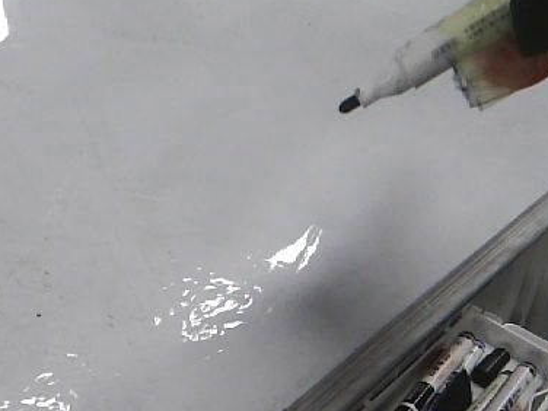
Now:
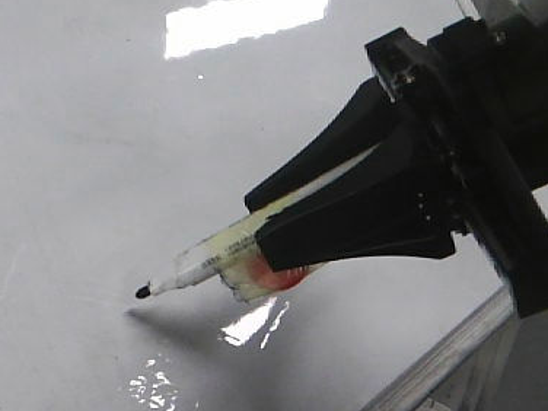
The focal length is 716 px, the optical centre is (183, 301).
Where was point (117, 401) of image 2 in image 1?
[172, 294]
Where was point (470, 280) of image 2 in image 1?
[524, 178]
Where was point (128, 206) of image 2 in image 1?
[178, 104]
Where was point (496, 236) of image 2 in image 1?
moved
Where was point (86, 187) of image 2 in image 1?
[136, 85]
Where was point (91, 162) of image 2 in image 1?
[139, 60]
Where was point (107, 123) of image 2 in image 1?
[154, 20]
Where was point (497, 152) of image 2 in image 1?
moved
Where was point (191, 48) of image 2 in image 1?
out of view
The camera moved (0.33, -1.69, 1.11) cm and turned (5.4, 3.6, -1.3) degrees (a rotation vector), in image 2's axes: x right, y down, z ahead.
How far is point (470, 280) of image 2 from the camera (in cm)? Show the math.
Match in image 1: (524, 178)
Lens distortion: small
Without the rotation = (524, 178) rotated by (-5.4, -3.6, 1.3) degrees = (469, 256)
Shift in y = 256 − 280 = -24 px
Pixels from centre = 256 − 301 = -45 px
Depth = (focal length × move down − pixels from centre × move ahead) / shift = (716 × (-1.69) − (-45) × 1.11) / (-24) = (-1210.04 − (-49.95)) / (-24) = -1160.09 / (-24) = 48.3 cm
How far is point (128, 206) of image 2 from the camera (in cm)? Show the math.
Match in image 1: (178, 104)
Lens distortion: small
Without the rotation = (178, 104) rotated by (-5.4, -3.6, 1.3) degrees = (137, 174)
Shift in y = 174 − 206 = -32 px
Pixels from centre = 174 − 301 = -127 px
Depth = (focal length × move down − pixels from centre × move ahead) / shift = (716 × (-1.69) − (-127) × 1.11) / (-32) = (-1210.04 − (-140.97)) / (-32) = -1069.07 / (-32) = 33.4 cm
